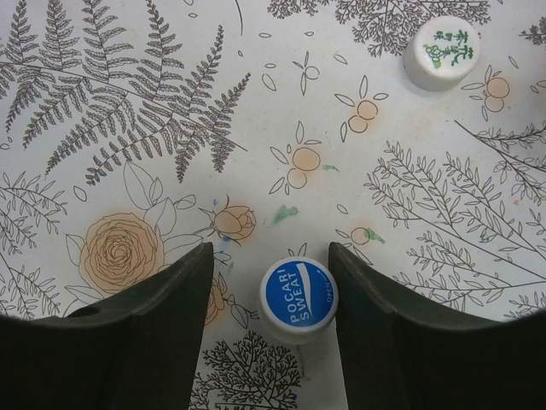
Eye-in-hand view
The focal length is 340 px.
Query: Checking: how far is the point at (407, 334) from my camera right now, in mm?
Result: Roughly 63 millimeters.
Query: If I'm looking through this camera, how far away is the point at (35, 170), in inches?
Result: The camera is 6.4 inches from the point at (35, 170).
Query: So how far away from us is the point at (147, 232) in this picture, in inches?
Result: That's 6.2 inches.
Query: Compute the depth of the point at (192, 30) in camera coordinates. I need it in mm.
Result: I'd say 163 millimeters.
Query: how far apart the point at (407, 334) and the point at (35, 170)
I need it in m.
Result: About 0.179 meters apart.
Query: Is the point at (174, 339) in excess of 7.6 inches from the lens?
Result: no
